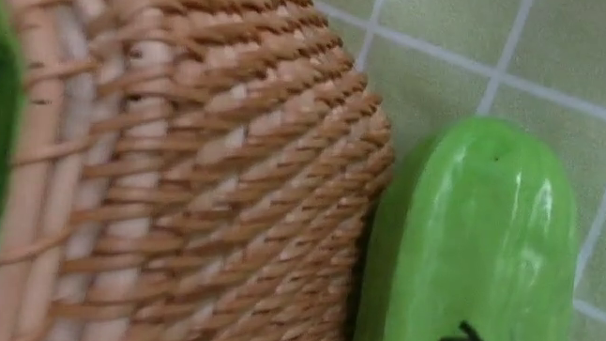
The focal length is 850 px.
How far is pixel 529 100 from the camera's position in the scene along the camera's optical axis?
0.221 m

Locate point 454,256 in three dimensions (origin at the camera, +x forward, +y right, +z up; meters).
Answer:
(0.180, 0.033, -0.019)

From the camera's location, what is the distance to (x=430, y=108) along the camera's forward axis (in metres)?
0.229

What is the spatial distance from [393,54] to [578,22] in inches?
1.98

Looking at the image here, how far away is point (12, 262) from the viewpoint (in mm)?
126

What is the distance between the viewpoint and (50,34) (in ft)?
0.415

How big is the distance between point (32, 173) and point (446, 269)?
91 mm

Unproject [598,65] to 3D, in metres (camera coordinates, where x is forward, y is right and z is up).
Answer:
(0.215, 0.076, 0.027)

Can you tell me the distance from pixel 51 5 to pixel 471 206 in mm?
95

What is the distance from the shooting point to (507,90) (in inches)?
8.78

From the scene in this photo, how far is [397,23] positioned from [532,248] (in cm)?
8.4

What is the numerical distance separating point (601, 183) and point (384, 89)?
6.4 cm

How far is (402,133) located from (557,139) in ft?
0.136

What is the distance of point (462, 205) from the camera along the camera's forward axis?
0.181m

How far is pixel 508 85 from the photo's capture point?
0.223 metres

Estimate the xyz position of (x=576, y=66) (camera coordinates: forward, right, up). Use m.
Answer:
(0.217, 0.071, 0.027)

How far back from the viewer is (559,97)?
21.8 cm

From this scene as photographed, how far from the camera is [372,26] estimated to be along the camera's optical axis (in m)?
0.239
